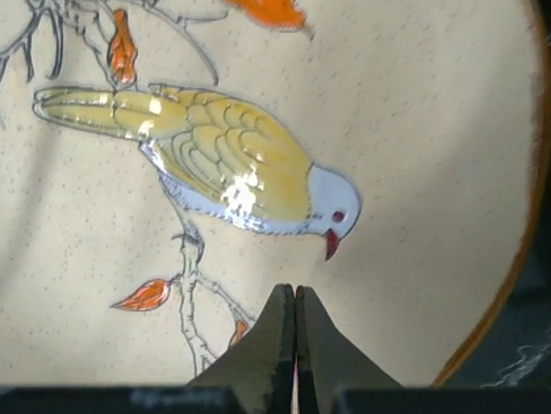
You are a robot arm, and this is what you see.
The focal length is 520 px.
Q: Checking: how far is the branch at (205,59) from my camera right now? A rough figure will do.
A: 15 cm
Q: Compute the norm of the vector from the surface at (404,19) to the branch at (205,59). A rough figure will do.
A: 6 cm
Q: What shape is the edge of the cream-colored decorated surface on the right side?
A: Curved, like part of a circle
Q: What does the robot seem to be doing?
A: Positioning its gripper over a decorated surface
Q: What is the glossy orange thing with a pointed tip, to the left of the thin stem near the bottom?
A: A painted leaf
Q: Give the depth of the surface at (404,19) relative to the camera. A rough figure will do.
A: 14 cm
